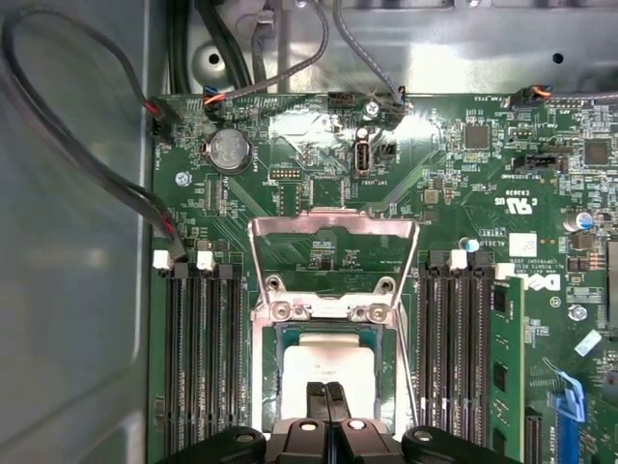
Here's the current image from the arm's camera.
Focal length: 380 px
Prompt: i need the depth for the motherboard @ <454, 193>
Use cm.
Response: Approximately 18.8 centimetres.

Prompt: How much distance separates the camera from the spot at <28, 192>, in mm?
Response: It's about 116 millimetres away.

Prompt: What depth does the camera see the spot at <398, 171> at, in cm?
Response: 18.9 centimetres, roughly.

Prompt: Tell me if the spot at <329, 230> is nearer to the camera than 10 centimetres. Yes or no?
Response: No.

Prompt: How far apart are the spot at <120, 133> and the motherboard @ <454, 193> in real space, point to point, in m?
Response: Roughly 0.159 metres.

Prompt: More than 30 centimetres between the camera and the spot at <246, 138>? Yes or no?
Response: No.

